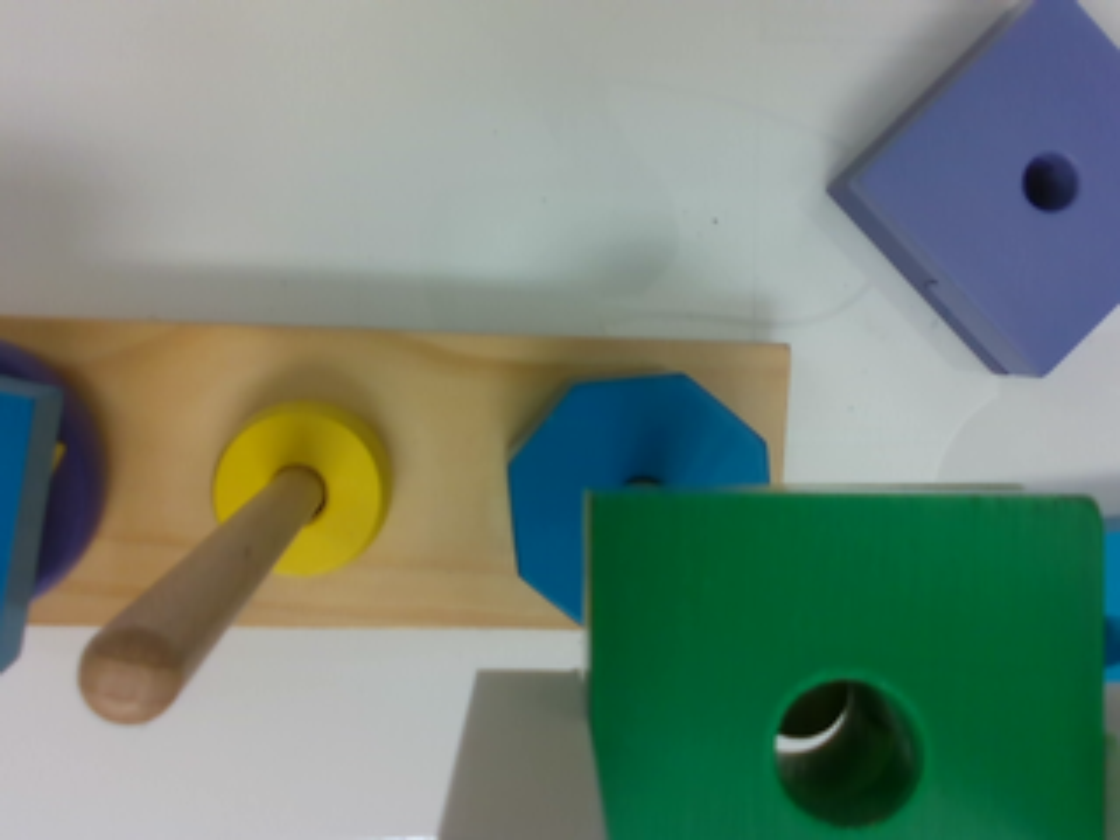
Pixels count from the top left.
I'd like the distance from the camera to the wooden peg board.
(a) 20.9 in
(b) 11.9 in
b

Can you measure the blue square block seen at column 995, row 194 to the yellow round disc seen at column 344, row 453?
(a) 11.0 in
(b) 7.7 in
b

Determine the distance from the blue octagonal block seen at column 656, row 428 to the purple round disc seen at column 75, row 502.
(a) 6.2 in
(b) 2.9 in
a

